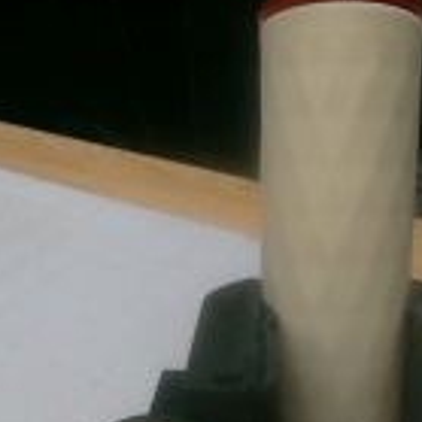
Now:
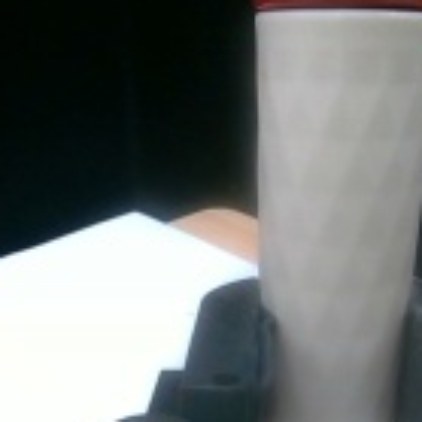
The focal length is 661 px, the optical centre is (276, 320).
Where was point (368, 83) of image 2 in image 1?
moved
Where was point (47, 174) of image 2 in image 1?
out of view
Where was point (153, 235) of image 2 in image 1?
out of view
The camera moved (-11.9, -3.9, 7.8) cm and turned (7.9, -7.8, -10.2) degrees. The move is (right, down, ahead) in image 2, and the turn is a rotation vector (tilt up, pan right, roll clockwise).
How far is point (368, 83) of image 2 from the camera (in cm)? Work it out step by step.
In image 1: it moved, so can't triangulate
Depth by eye ≈ 8.1 cm
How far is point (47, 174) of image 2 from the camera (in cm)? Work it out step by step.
In image 1: out of view, so can't triangulate
Depth by eye ≈ 121.0 cm
